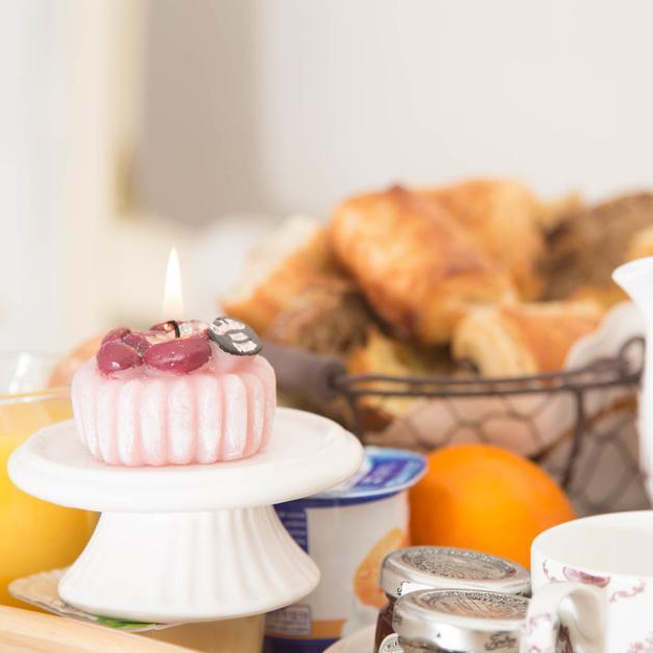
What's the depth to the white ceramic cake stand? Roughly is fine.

Estimated at 0.50 metres.

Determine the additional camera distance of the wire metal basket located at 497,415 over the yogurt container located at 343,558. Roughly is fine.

Around 0.11 metres deeper.

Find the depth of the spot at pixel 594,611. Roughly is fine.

It's 0.46 metres away.

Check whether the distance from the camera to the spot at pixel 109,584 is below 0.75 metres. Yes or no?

Yes.

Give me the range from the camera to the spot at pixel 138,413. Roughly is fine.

About 0.49 metres from the camera.

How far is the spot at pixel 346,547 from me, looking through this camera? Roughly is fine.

Somewhere near 0.57 metres.

